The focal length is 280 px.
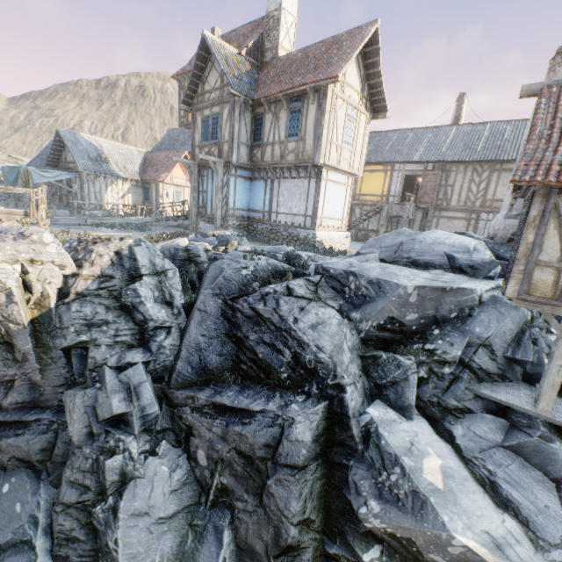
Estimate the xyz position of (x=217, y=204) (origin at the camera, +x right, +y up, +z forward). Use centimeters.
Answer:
(-346, 417, 1527)

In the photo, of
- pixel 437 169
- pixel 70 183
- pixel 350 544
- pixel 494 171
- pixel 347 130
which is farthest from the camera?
pixel 70 183

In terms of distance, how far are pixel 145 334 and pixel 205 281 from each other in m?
2.27

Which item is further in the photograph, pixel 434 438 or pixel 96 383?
pixel 434 438

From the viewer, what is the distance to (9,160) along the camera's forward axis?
37625 millimetres

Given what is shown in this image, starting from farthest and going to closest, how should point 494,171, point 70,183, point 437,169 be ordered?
1. point 70,183
2. point 437,169
3. point 494,171

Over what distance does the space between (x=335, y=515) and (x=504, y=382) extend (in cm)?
682

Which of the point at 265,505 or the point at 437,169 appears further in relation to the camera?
the point at 437,169

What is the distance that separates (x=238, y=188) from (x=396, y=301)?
1111 centimetres

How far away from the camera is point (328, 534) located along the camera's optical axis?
7672 mm

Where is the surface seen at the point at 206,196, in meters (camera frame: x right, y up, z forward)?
(-4.41, 5.03, 16.69)

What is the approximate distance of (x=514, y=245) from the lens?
9188 millimetres

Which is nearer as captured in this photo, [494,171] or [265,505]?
[265,505]

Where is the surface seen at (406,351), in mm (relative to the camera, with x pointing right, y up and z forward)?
(3924, -2217, 8812)

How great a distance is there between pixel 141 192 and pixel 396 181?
22582 millimetres

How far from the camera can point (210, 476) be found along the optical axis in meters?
7.49

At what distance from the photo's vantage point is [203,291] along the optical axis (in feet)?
28.1

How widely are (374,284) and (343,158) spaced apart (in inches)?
319

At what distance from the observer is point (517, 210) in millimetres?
10555

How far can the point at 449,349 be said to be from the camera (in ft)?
28.2

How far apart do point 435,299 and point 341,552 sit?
7.53 m

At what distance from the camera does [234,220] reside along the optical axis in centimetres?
1602

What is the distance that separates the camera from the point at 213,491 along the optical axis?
7352 millimetres
